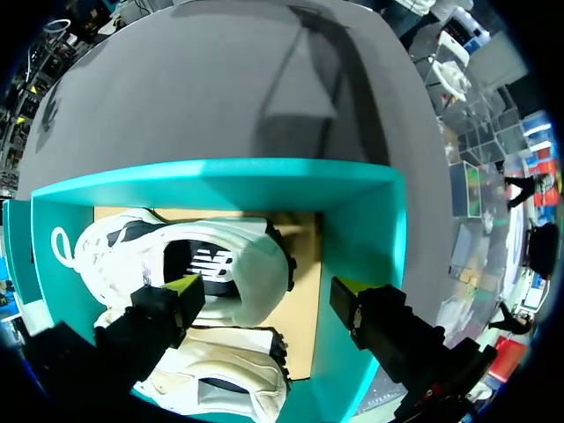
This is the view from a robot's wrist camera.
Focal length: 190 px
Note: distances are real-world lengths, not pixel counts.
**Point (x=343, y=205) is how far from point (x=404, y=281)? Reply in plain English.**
Approximately 7.8 inches.

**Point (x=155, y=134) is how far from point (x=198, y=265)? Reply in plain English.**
Approximately 7.9 inches.

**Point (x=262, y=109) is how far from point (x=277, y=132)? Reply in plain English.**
Approximately 1.6 inches.

